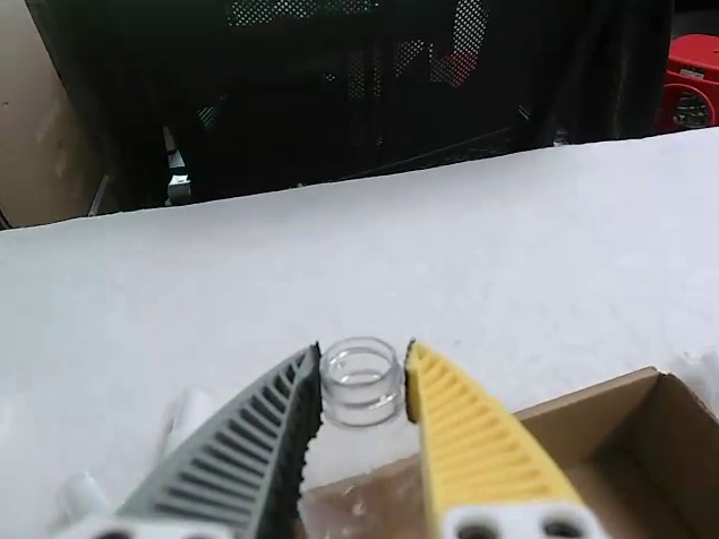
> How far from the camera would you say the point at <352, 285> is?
approximately 370 mm
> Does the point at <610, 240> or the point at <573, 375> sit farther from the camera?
the point at <610, 240>
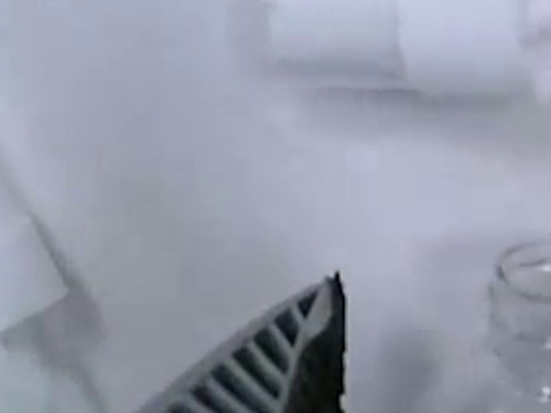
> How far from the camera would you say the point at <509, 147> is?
approximately 137 mm
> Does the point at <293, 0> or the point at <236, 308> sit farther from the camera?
the point at <236, 308>
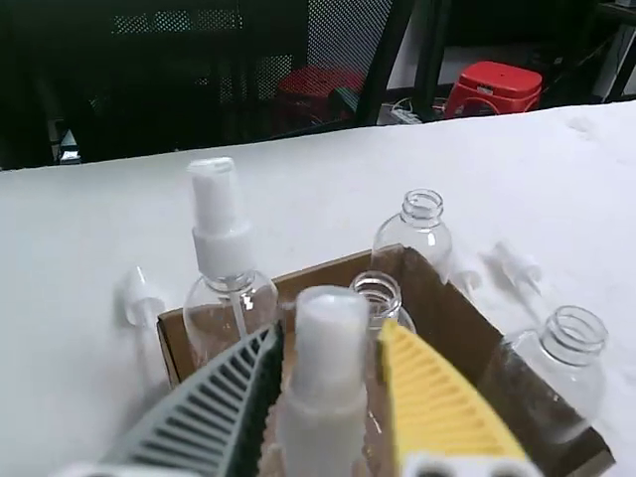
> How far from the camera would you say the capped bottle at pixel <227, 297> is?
approximately 181 mm
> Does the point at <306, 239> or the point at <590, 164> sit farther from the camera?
the point at <590, 164>
